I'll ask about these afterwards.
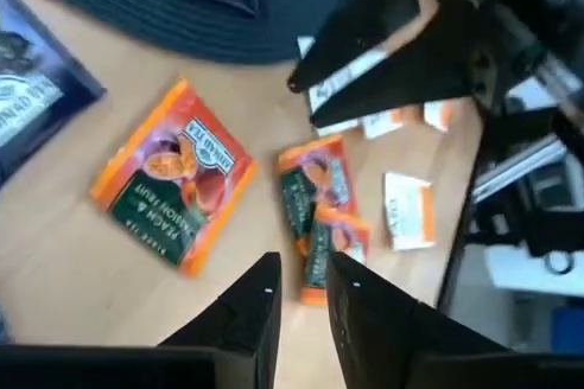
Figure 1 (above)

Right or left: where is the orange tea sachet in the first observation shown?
left
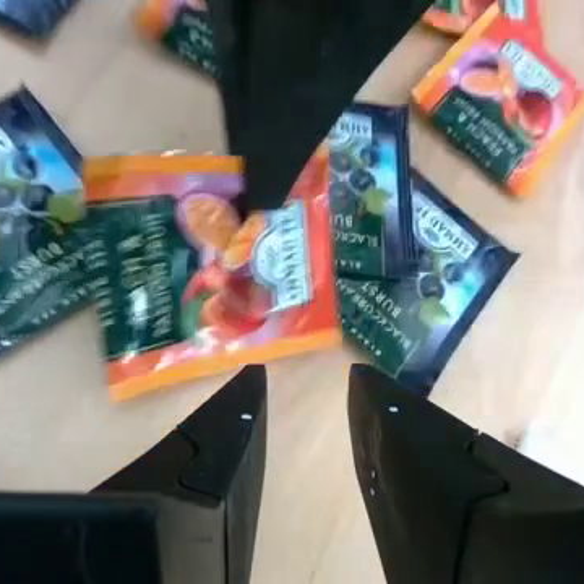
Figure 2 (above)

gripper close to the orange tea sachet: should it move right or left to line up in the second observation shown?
right
